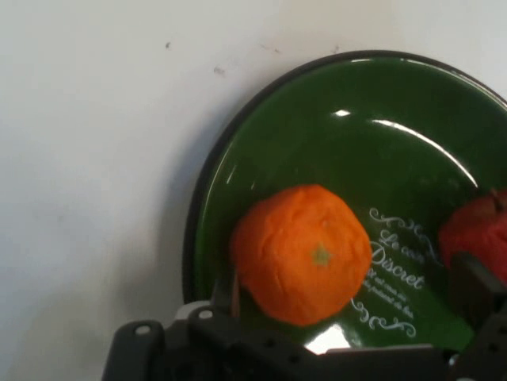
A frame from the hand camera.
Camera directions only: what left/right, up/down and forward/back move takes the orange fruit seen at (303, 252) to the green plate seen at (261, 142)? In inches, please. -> Left 0.7 inches; up 2.0 inches; forward 1.7 inches.
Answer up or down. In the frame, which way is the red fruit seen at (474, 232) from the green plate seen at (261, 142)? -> Down.
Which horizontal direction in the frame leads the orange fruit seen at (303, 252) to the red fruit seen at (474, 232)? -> Right.
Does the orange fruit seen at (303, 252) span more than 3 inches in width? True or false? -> False.
